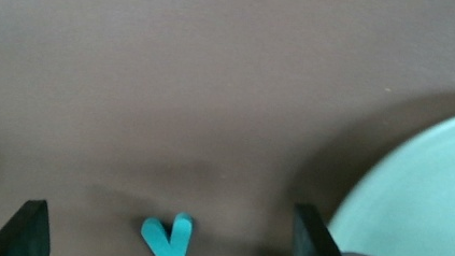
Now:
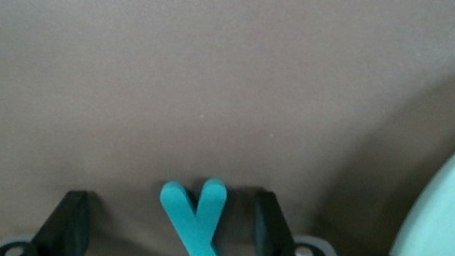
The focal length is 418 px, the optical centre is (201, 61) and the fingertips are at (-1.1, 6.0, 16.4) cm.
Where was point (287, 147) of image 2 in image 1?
[236, 188]
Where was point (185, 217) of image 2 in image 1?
[161, 245]
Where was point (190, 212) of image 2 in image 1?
[165, 240]
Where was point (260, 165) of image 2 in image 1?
[216, 203]
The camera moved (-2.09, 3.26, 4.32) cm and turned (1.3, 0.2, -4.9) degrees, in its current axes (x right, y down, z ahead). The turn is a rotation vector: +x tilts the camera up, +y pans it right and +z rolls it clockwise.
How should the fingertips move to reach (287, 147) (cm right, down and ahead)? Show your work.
Match in image 1: (236, 188)
Lens distortion: small
With the camera's turn undone = (236, 188) rotated by (-1.3, -0.2, 4.9) degrees = (223, 201)
Disparity in x = 223 - 287 = -64 px
Pixels from centre = 223 - 201 = 22 px
Depth = (focal length * move right - pixels from centre * move ahead) / disparity = (418 * (-2.09) - 22 * 4.32) / (-64) = (-873.62 - 95.04) / (-64) = -968.66 / (-64) = 15.1 cm
Right of the camera = (x - centre x) * depth / focal length = (287 - 201) * 15.1 / 418 = 3.1 cm
Down from the camera = (y - centre y) * depth / focal length = (147 - 61) * 15.1 / 418 = 3.1 cm
Offset = (right, down, depth) - fingertips = (3.1, 3.1, 15.1) - (-1.1, 6.0, 16.4) = (4.2, -2.9, -1.3) cm
Between the fingers? no
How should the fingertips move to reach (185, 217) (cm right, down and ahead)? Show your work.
Match in image 1: (161, 245)
Lens distortion: small
With the camera's turn undone = (161, 245) rotated by (-1.3, -0.2, 4.9) degrees = (143, 252)
Disparity in x = 143 - 185 = -42 px
Pixels from centre = 143 - 201 = -58 px
Depth = (focal length * move right - pixels from centre * move ahead) / disparity = (418 * (-2.09) - (-58) * 4.32) / (-42) = (-873.62 - (-250.56)) / (-42) = -623.06 / (-42) = 14.8 cm
Right of the camera = (x - centre x) * depth / focal length = (185 - 201) * 14.8 / 418 = -0.6 cm
Down from the camera = (y - centre y) * depth / focal length = (217 - 61) * 14.8 / 418 = 5.5 cm
Offset = (right, down, depth) - fingertips = (-0.6, 5.5, 14.8) - (-1.1, 6.0, 16.4) = (0.5, -0.5, -1.6) cm
Between the fingers? yes
